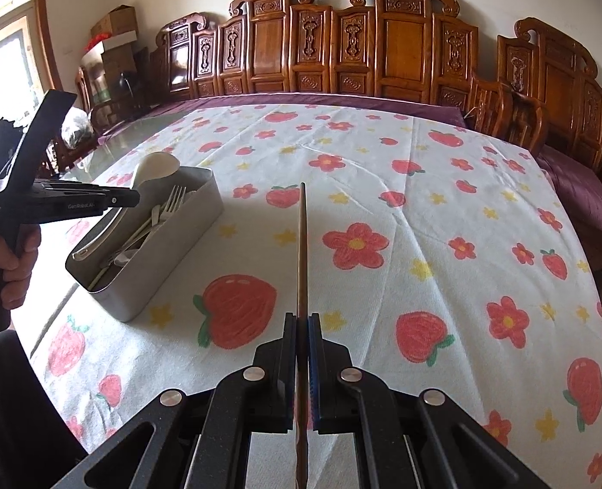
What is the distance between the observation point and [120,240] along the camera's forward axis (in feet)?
1.006

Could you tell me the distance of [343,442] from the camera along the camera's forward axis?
0.478ft

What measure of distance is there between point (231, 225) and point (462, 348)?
0.924ft

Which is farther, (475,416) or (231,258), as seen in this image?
(231,258)

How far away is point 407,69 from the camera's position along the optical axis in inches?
37.68

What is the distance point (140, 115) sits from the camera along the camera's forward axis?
143.5 centimetres

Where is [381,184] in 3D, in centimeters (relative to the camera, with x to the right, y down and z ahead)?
(11.3, -8.5, 35.5)

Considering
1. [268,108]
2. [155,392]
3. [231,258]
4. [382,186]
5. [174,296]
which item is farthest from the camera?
[268,108]

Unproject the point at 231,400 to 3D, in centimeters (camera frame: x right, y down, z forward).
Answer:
(-2.0, 4.4, 6.4)

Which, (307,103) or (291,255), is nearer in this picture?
(291,255)

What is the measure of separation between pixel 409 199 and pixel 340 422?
12.42 inches

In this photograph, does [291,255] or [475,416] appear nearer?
[475,416]

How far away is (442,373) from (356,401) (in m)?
0.151

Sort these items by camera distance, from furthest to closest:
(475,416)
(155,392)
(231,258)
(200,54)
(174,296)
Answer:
1. (200,54)
2. (231,258)
3. (174,296)
4. (155,392)
5. (475,416)

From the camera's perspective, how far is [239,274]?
0.263 meters

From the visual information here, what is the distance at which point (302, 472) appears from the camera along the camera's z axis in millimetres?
83

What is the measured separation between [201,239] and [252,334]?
0.147 meters

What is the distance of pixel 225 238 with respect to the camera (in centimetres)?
30.2

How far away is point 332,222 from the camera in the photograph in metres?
0.305

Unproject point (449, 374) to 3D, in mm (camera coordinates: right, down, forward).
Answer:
(120, 102, 170)

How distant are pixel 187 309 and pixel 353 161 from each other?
0.322 metres

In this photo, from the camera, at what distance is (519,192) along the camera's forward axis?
13.16 inches

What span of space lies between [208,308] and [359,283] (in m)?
0.145
